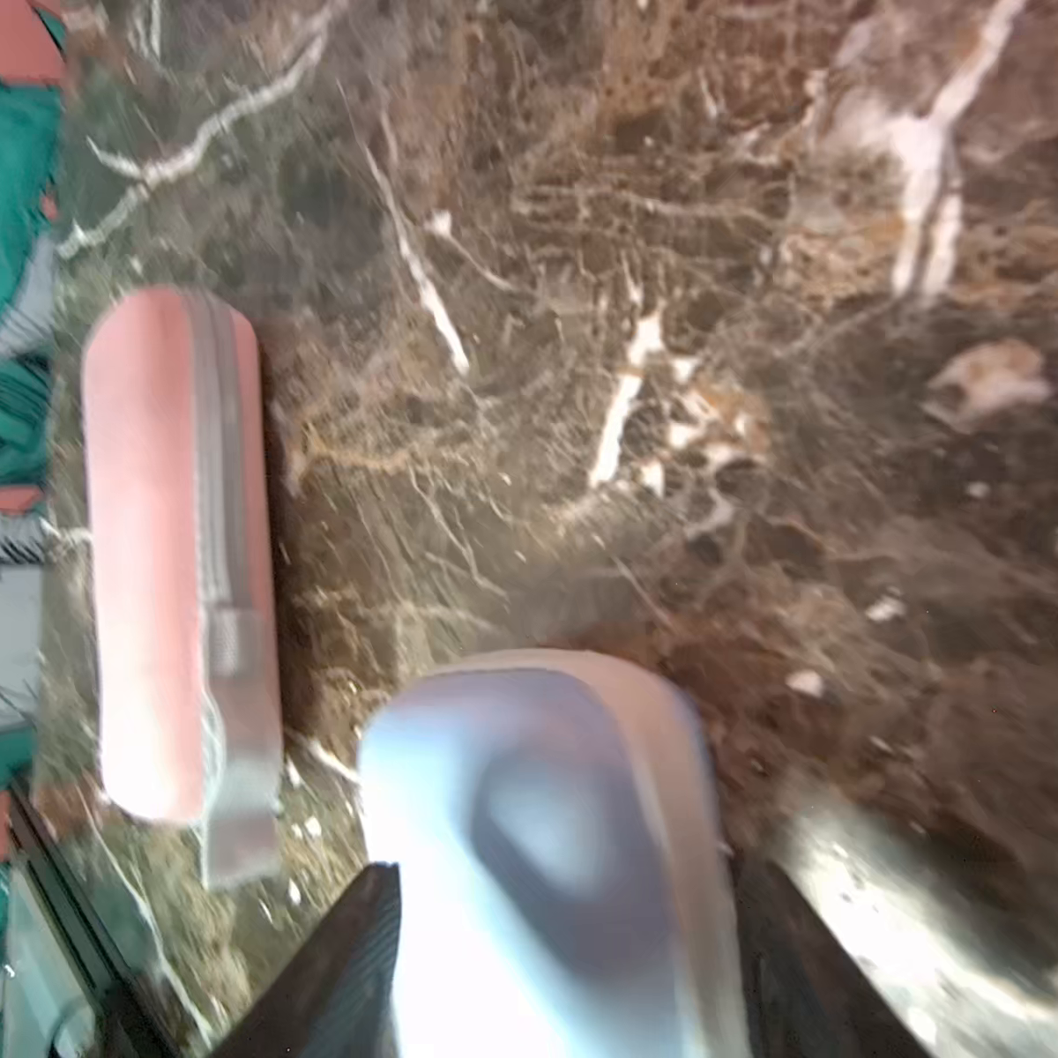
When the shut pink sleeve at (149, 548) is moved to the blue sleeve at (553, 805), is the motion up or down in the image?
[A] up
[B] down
[B]
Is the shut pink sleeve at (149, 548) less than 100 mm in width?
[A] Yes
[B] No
[A]
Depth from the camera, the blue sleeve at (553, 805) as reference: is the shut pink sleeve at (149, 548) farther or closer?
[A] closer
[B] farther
[B]
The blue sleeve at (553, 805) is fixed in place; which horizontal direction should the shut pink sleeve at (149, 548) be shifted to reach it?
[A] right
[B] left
[A]
